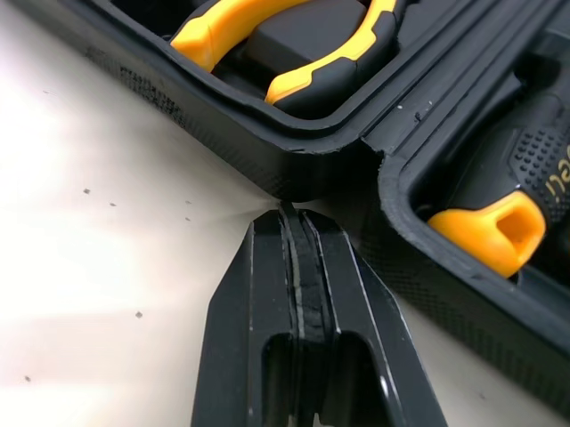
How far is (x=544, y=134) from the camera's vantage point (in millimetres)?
81

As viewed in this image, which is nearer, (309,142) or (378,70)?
(309,142)

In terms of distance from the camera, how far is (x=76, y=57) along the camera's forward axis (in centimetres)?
11.9

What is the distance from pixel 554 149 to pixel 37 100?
0.145 metres

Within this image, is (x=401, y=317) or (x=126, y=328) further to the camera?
(x=126, y=328)

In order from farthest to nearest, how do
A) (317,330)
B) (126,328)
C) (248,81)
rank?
(248,81) > (126,328) > (317,330)

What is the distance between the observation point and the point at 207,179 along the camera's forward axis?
0.339ft

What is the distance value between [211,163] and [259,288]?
56 millimetres

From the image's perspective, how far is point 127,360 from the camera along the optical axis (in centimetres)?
7.7

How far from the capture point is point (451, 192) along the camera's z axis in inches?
3.19

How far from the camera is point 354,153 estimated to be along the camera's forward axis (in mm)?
78

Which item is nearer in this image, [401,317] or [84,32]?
[401,317]

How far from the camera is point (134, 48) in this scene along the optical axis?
0.083 metres

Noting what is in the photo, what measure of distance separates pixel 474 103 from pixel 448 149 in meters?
0.017

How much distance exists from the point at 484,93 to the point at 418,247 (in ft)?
0.161

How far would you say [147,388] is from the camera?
0.075 m

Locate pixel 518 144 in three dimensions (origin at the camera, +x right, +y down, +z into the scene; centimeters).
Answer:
(5.5, -1.6, 8.1)

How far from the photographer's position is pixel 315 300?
0.194 ft

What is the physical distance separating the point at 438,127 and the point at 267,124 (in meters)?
0.038

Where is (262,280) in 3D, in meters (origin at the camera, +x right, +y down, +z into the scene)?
(-0.004, 0.012, 0.062)

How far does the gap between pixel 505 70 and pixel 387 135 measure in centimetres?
4.4

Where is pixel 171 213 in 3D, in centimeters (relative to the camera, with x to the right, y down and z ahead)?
(-3.1, 0.0, 9.7)

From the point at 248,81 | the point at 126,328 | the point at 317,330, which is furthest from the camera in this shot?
the point at 248,81
